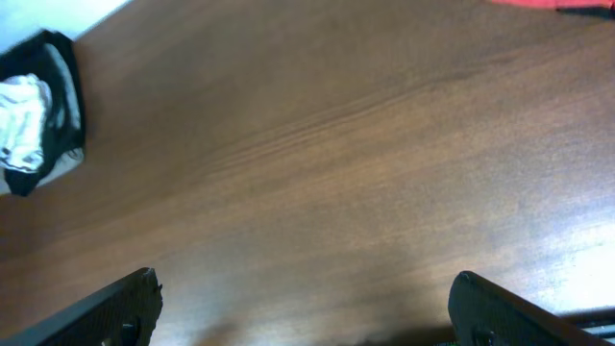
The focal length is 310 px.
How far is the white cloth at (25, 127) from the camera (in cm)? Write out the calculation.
Physical size: about 19.8 cm
Edges: (25, 75), (25, 172)
Size in pixels = 172 - 75 = 97 px
Depth = focal length * physical size / size in pixels = 310 * 19.8 / 97 = 63.3 cm
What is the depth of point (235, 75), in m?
0.54
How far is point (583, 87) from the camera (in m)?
0.36
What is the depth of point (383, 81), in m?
0.45
